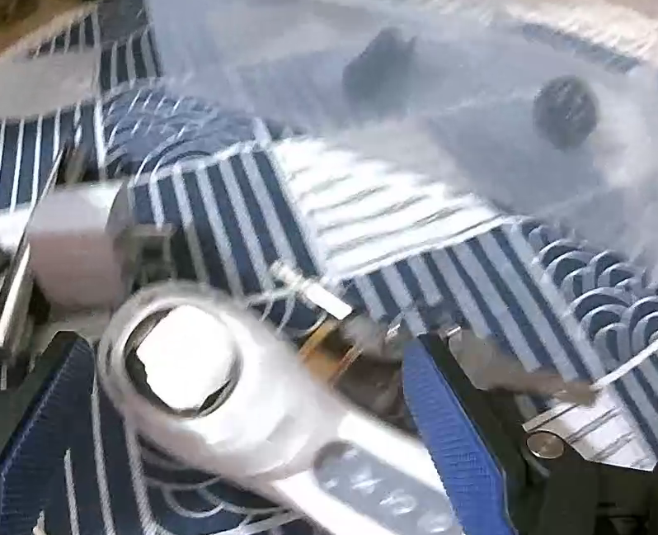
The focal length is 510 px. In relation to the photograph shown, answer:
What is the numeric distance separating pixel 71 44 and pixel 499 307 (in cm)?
28.9

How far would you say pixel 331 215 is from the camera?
0.19 meters

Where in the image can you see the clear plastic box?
[425, 64]

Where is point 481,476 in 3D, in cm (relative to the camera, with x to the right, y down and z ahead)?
(2.6, 3.5, 7.8)

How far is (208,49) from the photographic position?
20.0 centimetres

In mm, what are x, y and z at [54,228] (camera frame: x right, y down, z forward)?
(-81, -10, 135)

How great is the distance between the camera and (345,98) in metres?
0.19

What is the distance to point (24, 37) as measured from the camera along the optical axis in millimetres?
285

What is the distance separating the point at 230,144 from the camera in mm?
211

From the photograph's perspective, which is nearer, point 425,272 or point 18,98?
point 425,272

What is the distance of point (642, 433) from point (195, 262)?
16.5cm

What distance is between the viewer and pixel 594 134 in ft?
0.50

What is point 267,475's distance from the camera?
0.11 m

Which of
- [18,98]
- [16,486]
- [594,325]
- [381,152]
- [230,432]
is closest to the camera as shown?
[16,486]

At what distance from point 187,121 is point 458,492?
0.19 metres

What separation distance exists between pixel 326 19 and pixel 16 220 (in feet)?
0.48

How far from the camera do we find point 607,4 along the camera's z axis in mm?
259
